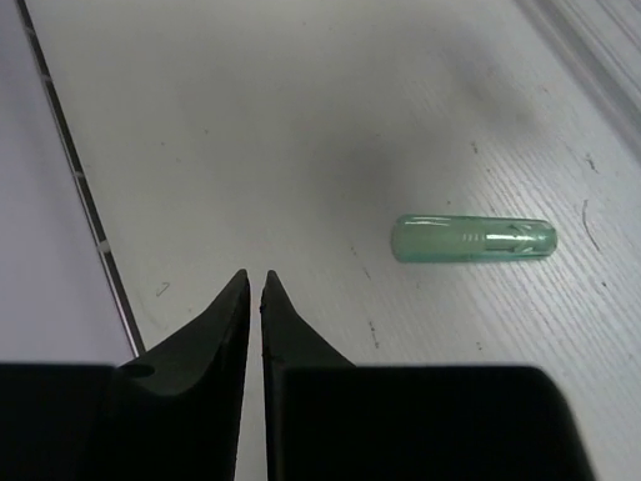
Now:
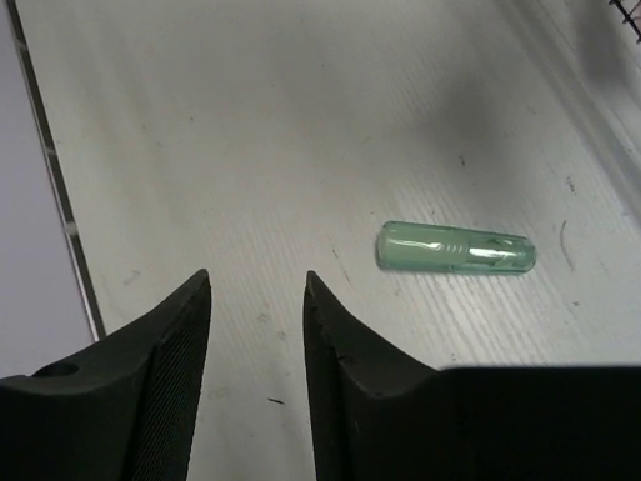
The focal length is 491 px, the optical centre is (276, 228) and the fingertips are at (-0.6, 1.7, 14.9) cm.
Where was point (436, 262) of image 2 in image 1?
[454, 253]
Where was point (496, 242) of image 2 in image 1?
[514, 228]
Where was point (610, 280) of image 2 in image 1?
[639, 257]
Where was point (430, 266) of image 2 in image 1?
[449, 257]
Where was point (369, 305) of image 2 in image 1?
[391, 299]
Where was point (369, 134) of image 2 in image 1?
[378, 130]
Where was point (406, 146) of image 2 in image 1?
[417, 139]
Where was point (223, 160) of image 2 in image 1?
[238, 169]
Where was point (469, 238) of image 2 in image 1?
[485, 225]
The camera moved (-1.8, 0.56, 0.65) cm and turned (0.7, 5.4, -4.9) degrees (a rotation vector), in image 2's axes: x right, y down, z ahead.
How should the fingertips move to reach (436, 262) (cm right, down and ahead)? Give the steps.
Same point in image 1: (454, 253)
Lens distortion: small
With the camera's turn undone = (454, 253) rotated by (-0.7, -5.4, 4.9) degrees = (400, 271)
Disparity in x = 400 - 436 = -36 px
Pixels from centre = 400 - 276 = 124 px
Depth = (focal length * move right - pixels from centre * move ahead) / disparity = (491 * (-1.8) - 124 * 0.65) / (-36) = (-883.8 - 80.6) / (-36) = -964.4 / (-36) = 26.8 cm
Right of the camera = (x - centre x) * depth / focal length = (436 - 276) * 26.8 / 491 = 8.7 cm
Down from the camera = (y - centre y) * depth / focal length = (262 - 228) * 26.8 / 491 = 1.9 cm
Offset = (right, down, depth) - fingertips = (8.7, 1.9, 26.8) - (-0.6, 1.7, 14.9) = (9.3, 0.2, 11.9) cm
Is that point where the fingertips would close? no
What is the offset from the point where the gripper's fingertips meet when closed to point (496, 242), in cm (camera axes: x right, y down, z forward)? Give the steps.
Same point in image 1: (514, 228)
Lens distortion: small
With the camera's turn undone = (514, 228) rotated by (-0.7, -5.4, 4.9) degrees = (458, 251)
Disparity in x = 458 - 496 = -38 px
Pixels from centre = 458 - 276 = 182 px
Depth = (focal length * move right - pixels from centre * move ahead) / disparity = (491 * (-1.8) - 182 * 0.65) / (-38) = (-883.8 - 118.3) / (-38) = -1002.1 / (-38) = 26.4 cm
Right of the camera = (x - centre x) * depth / focal length = (496 - 276) * 26.4 / 491 = 11.8 cm
Down from the camera = (y - centre y) * depth / focal length = (242 - 228) * 26.4 / 491 = 0.8 cm
Offset = (right, down, depth) - fingertips = (11.8, 0.8, 26.4) - (-0.6, 1.7, 14.9) = (12.4, -0.9, 11.5) cm
Is that point where the fingertips would close? no
